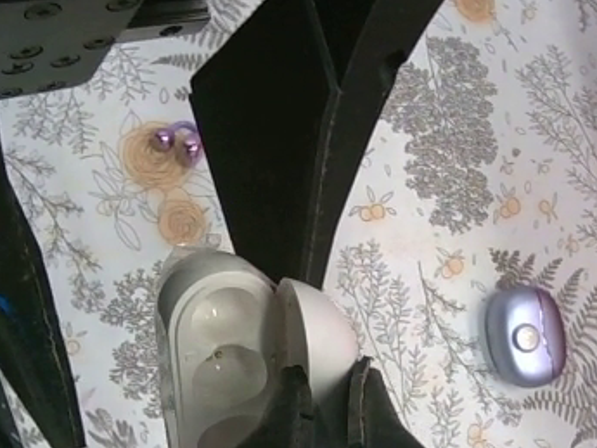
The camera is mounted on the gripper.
**Question:** How far into the scene is the open white hinged case at pixel <211, 374>, counting from the camera?
**Answer:** 14.6 cm

**Question:** Quick one: how much further out is the spot at <537, 51> than the spot at <61, 177>?
**Answer:** 9.1 cm

**Question:** From where this photo was taken, how far away is the lavender charging case at pixel <528, 334>?
**Answer:** 39.9 cm

**Question:** What's the depth of the spot at <359, 412> in this frame?
**Answer:** 11.0 cm

**Question:** Find the depth of the spot at <206, 288>.
**Answer:** 13.9 cm

